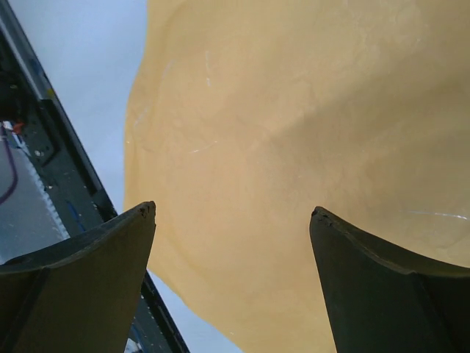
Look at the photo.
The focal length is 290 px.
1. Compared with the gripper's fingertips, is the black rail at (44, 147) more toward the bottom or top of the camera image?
Top.
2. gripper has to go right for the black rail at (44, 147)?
Nope.
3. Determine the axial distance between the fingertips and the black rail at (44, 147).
Around 20.3 cm.
